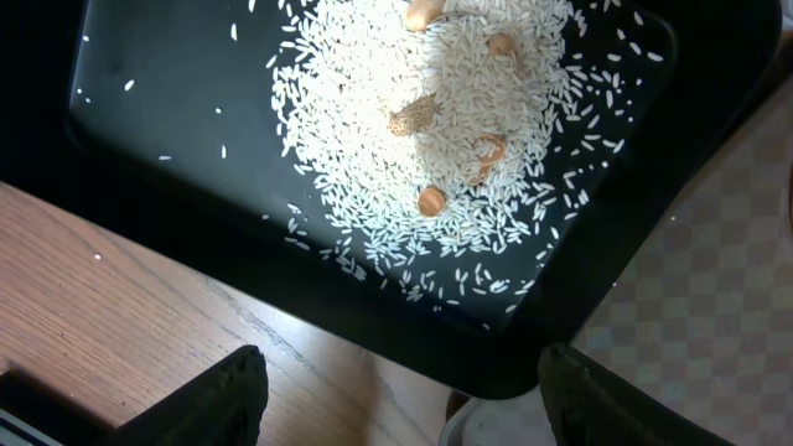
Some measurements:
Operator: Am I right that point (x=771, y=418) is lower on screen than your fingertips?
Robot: Yes.
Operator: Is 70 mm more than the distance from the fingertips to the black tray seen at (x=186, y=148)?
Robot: No.
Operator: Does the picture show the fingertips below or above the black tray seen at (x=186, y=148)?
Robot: Below.
